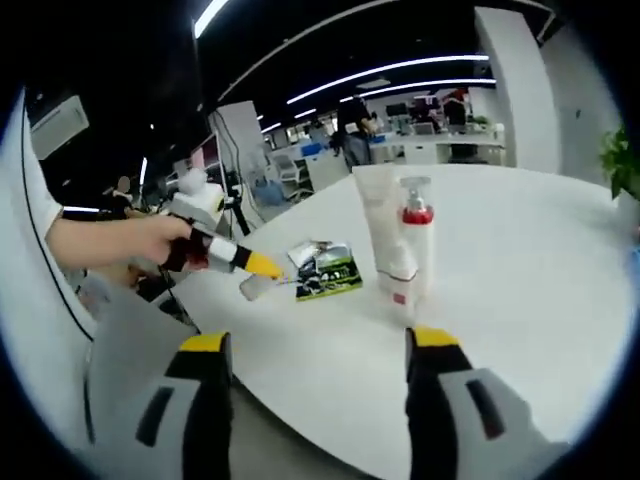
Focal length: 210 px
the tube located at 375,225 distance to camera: 27 centimetres
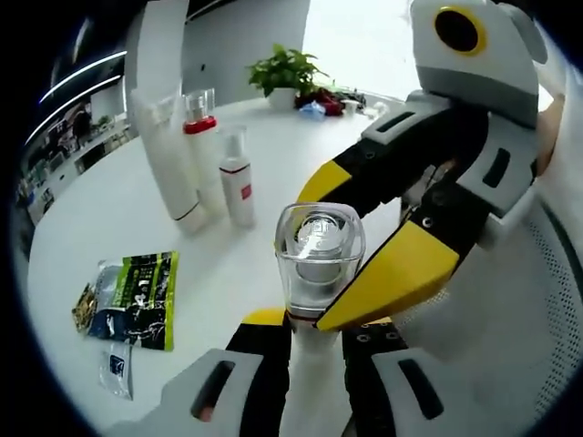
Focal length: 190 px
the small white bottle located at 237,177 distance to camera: 18 centimetres
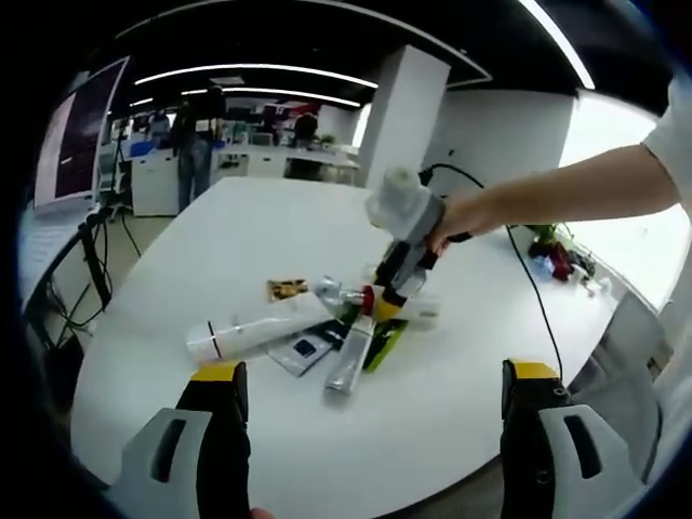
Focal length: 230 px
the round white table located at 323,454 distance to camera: 15 centimetres
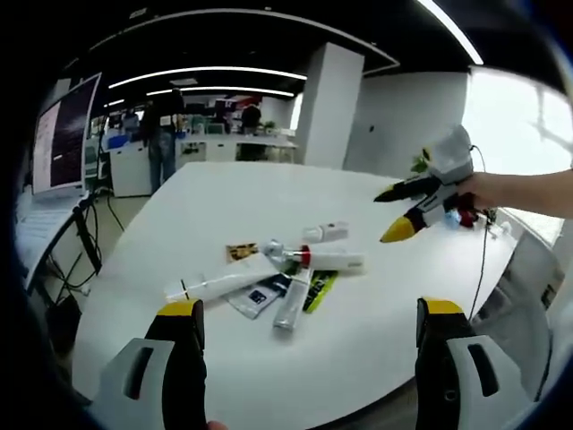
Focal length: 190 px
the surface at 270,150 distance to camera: 319 centimetres
